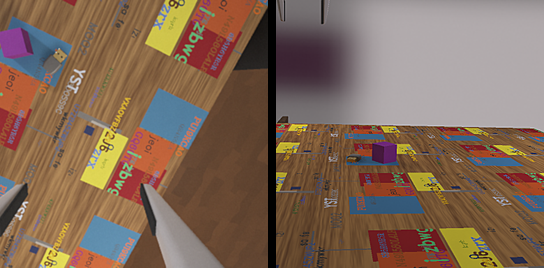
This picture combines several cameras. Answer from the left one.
the spot at (240, 0) camera depth (millimetres):
308
dist the block seen at (15, 43) to the USB stick seen at (54, 61) (millimetres):
47
camera range gap the spot at (54, 117) over the block seen at (15, 43) (millimetres):
48
the USB stick seen at (54, 61) depth (from camera) (millimetres):
292
the spot at (129, 74) compared to the spot at (198, 151), nearer:
spot at (129, 74)
camera depth of the spot at (91, 10) (millimetres):
291
more distant of the spot at (56, 205) / the spot at (84, 12):
spot at (56, 205)
line length the spot at (84, 12) to the spot at (56, 205) (millimetres):
250
